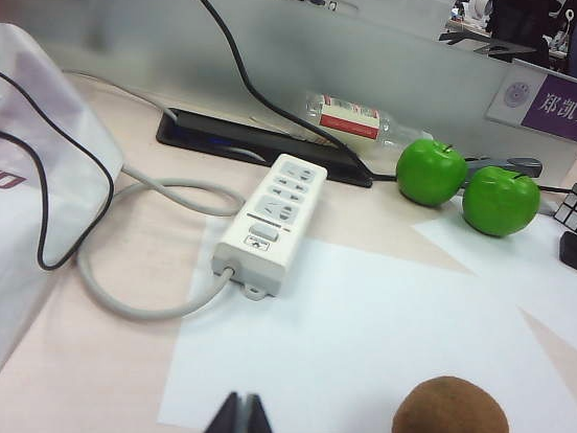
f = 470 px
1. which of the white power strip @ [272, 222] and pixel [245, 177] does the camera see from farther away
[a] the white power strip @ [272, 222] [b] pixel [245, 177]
b
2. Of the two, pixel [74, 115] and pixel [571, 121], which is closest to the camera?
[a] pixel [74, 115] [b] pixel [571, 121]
a
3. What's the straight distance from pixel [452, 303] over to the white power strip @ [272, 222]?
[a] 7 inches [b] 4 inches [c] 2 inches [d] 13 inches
a
